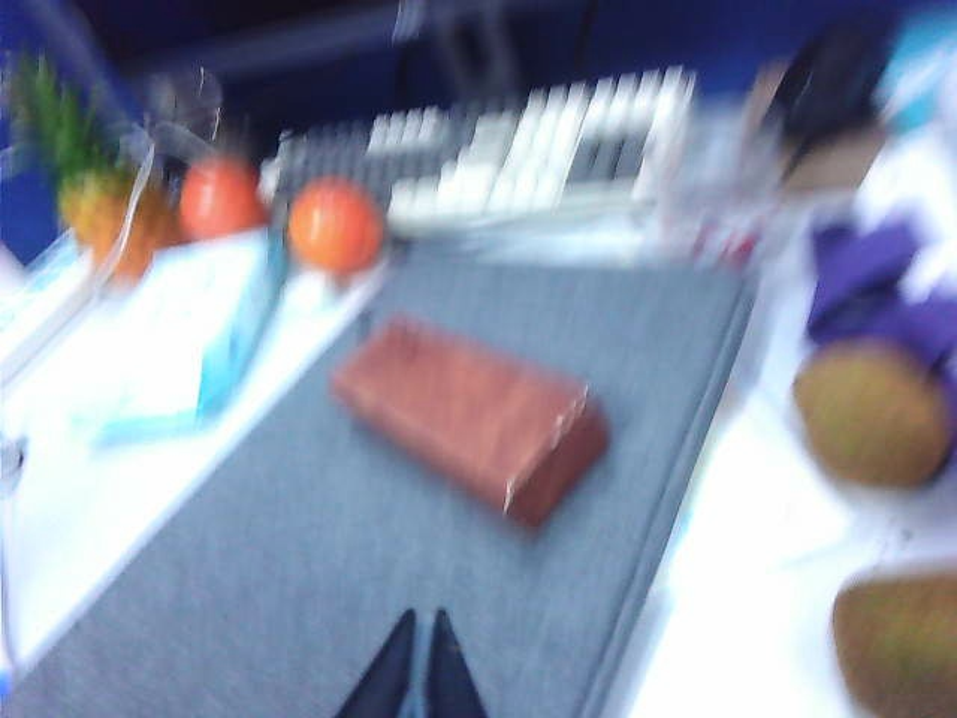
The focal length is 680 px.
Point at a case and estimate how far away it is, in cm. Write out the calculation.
Position in the image: (471, 413)
Opposite edges: (434, 468), (508, 355)
Apparent size = √((508 − 434)² + (468 − 355)²) = 135 px
Physical size ≈ 6.7 cm
Distance from the camera = focal length × physical size ÷ apparent size = 680 × 6.7 ÷ 135 = 33.7 cm
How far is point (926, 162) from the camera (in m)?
0.349
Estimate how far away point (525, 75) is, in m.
0.639
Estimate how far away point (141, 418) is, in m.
0.492
